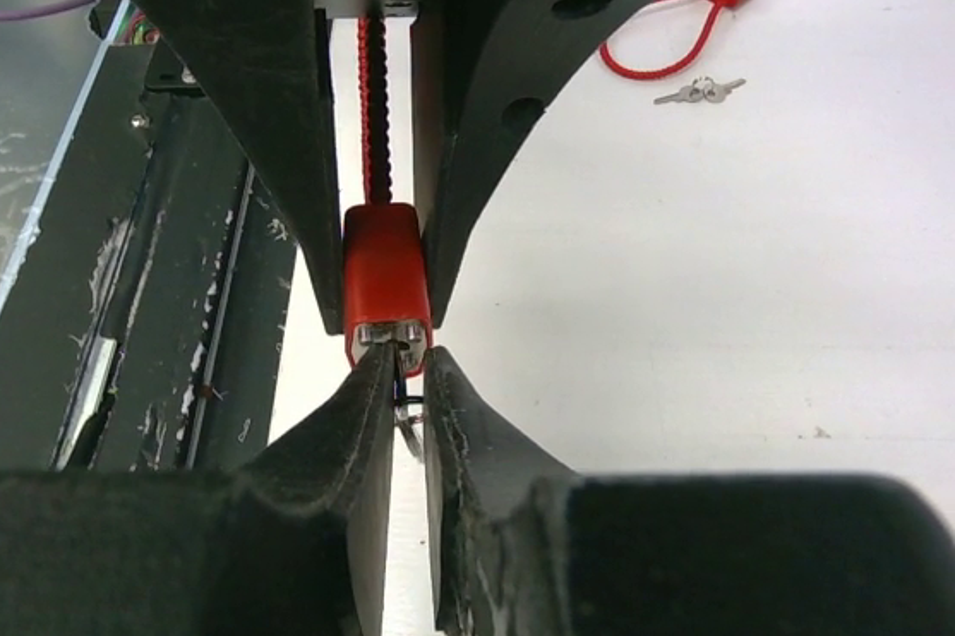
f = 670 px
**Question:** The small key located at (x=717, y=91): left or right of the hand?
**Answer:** Right

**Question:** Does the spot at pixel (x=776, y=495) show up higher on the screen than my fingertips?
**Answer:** No

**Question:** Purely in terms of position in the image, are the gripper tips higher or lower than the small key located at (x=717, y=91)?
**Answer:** Lower

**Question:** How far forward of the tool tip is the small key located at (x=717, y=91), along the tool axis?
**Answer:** 0.29 m

